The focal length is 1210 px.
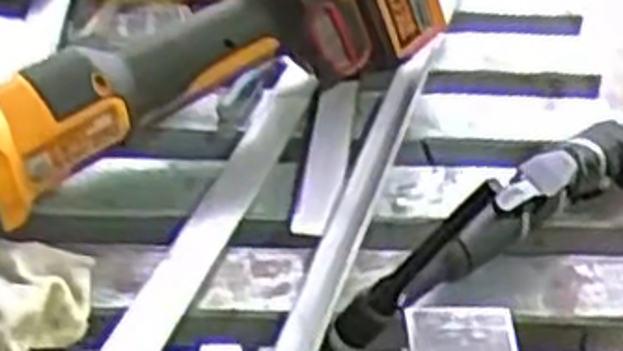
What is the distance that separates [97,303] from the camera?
604 millimetres

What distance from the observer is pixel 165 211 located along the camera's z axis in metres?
0.680

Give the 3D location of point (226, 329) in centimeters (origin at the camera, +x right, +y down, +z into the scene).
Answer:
(-4.1, 7.6, 60.1)

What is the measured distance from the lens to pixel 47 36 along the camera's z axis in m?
0.804

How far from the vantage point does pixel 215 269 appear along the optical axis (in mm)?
605

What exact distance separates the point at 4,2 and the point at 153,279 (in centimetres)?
27.8

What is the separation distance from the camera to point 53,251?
0.611 meters

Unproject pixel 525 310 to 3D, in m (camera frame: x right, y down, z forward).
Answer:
(0.107, 0.068, 0.599)

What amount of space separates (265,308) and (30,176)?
13.5cm

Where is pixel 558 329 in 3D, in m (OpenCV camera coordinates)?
(0.124, 0.077, 0.598)

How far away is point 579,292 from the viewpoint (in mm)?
607

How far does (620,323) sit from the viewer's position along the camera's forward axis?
0.601 metres

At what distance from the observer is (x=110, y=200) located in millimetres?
668

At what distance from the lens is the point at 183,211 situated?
677 mm
